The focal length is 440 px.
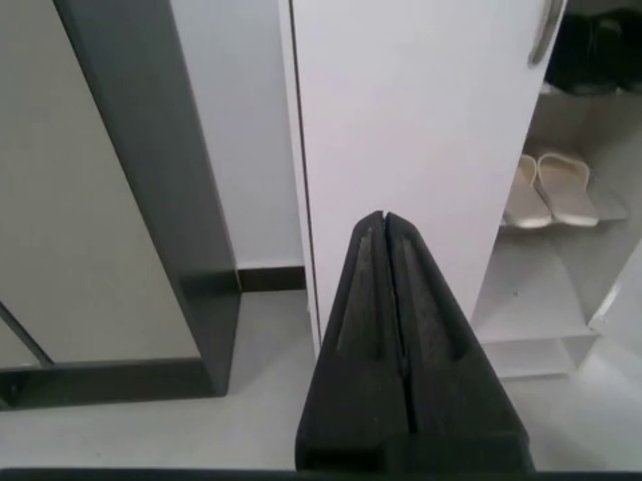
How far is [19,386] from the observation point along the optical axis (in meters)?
0.754

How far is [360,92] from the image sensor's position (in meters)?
0.402

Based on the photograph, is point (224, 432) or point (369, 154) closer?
point (369, 154)

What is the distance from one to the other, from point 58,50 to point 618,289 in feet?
2.366

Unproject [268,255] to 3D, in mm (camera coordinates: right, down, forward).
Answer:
(-103, 31, 878)

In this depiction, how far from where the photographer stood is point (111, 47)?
42.7 centimetres

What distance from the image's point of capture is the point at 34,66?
1.274 ft

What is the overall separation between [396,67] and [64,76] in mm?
289

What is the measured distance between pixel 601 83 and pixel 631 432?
57.9 centimetres

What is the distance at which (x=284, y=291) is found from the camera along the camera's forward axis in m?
0.925

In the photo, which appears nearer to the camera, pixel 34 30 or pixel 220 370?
pixel 34 30

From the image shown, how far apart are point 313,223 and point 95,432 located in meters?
0.535

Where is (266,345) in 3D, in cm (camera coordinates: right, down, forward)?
(-10.1, 19.9, 83.3)

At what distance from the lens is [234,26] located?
601mm

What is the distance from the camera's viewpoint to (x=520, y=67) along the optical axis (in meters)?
0.386

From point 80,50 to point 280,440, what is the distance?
591mm

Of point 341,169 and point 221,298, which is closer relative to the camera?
point 341,169

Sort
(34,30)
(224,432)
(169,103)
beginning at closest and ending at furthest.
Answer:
1. (34,30)
2. (169,103)
3. (224,432)

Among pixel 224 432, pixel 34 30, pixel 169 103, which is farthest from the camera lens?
pixel 224 432

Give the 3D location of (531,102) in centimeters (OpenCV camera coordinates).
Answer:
(20.3, -13.3, 40.8)

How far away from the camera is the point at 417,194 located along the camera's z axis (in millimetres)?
479

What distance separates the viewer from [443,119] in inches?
16.52

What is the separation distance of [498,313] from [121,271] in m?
0.563
